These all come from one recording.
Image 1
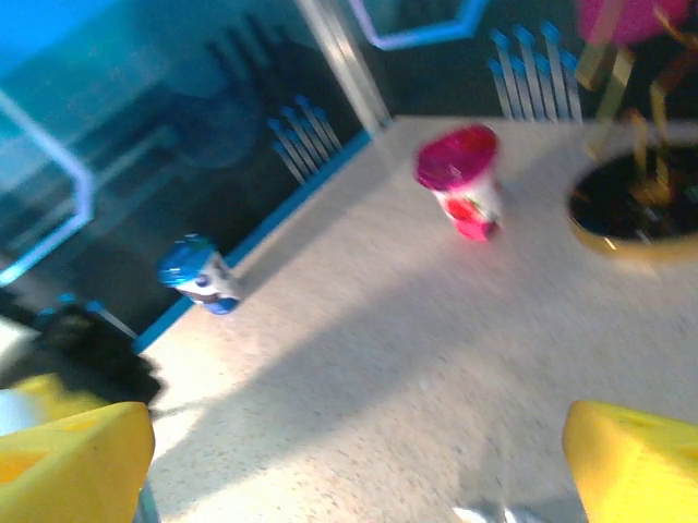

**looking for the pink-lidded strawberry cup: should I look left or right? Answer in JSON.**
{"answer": "right"}

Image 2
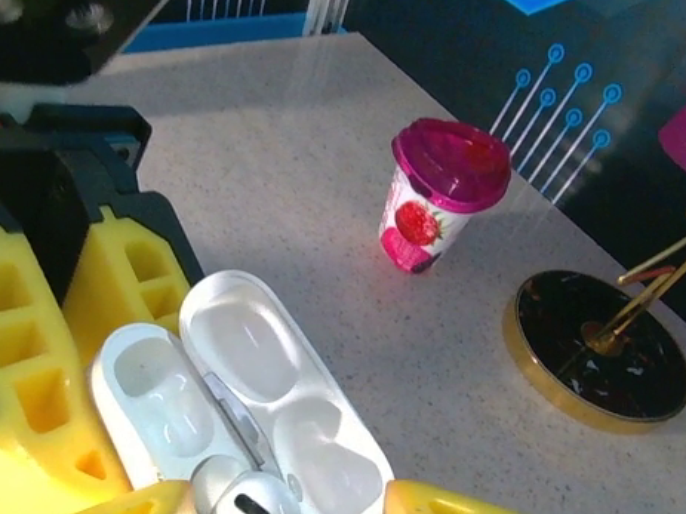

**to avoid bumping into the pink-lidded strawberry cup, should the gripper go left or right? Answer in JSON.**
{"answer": "left"}

